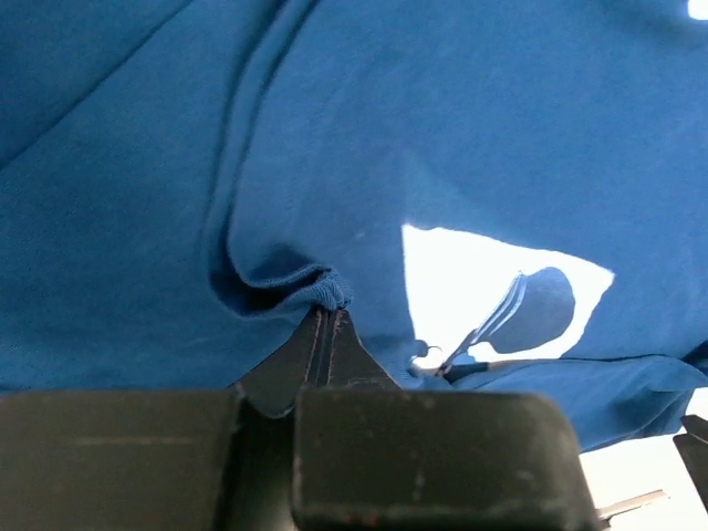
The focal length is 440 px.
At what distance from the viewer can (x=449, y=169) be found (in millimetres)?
167

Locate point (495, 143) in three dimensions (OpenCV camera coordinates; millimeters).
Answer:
(59, -50, 171)

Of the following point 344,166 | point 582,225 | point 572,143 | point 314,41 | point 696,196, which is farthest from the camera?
point 696,196

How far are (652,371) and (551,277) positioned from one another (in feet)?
0.638

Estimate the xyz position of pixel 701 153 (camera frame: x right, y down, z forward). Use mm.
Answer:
(192, -63, 232)

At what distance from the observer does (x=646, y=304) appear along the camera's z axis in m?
0.298

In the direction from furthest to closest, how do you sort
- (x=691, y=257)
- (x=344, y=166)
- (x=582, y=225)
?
(x=691, y=257) > (x=582, y=225) > (x=344, y=166)

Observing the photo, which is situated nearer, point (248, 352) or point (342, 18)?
point (342, 18)

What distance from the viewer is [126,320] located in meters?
0.139

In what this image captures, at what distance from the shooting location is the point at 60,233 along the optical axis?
119mm

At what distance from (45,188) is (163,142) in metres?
0.032

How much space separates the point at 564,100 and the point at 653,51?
1.78 inches

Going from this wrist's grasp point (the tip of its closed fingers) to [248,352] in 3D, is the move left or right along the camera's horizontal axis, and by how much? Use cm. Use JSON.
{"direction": "left", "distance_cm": 3.2}

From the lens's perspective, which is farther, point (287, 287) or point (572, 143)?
point (572, 143)

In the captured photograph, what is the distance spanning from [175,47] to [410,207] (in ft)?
0.315

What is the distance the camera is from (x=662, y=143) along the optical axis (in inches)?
8.45

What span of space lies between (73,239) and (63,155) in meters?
0.024

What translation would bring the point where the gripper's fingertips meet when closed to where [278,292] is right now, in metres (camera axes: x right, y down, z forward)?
(-0.019, -0.008, 0.009)

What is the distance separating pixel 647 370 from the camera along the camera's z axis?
34.2 centimetres

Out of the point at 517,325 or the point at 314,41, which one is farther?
the point at 517,325

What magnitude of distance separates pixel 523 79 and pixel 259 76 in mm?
101

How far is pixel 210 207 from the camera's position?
13.3cm

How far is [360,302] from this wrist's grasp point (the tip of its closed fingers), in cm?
3.3

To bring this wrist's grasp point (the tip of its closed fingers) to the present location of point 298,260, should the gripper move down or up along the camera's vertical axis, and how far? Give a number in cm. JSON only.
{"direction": "up", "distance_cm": 2.0}

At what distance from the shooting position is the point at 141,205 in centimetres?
12.4

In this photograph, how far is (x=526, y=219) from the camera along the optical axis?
7.90 inches

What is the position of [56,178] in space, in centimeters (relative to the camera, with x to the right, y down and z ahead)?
(-7.5, -2.4, 11.2)
